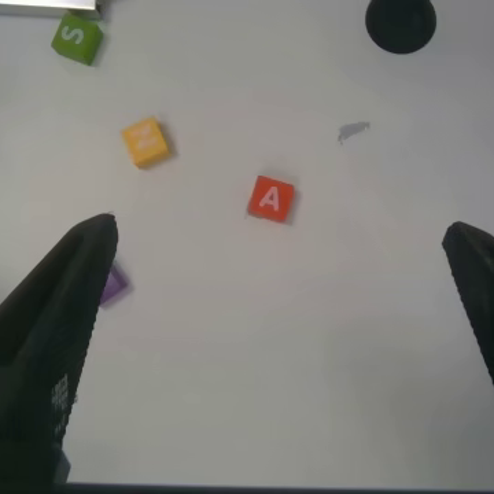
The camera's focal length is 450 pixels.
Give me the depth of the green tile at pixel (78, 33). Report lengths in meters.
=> About 0.350m.
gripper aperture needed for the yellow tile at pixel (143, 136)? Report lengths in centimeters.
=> 2.9cm wide.
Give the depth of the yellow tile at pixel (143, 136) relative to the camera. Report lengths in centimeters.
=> Depth: 34.6cm.
